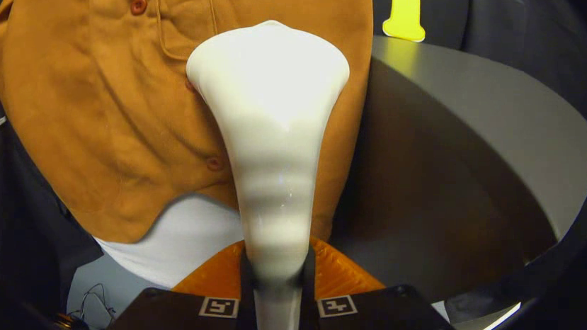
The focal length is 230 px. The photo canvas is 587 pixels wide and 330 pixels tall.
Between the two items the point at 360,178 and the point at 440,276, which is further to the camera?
the point at 360,178

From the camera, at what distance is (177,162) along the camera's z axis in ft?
0.572

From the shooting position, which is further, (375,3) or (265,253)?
(375,3)

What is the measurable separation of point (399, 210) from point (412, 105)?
74 millimetres

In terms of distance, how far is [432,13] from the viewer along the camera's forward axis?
1.599 feet

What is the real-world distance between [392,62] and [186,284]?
18.9 cm

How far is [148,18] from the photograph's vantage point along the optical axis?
106 mm

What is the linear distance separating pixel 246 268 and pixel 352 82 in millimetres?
155

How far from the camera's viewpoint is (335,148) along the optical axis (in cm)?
18.6

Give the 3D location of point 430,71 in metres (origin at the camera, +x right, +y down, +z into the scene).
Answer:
(0.096, -0.071, 0.127)

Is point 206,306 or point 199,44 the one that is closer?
point 206,306

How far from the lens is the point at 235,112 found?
0.357ft

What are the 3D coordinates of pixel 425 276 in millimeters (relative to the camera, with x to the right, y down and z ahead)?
(74, 74, 100)

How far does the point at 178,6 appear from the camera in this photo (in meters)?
0.107

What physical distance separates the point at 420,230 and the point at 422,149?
50mm

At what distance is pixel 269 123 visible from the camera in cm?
10.7

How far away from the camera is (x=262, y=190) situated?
0.363 ft

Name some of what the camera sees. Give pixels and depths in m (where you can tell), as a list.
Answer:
- grey table (480, 161)
- brown button-up shirt (119, 55): 0.119 m
- white garment steamer (268, 147): 0.109 m
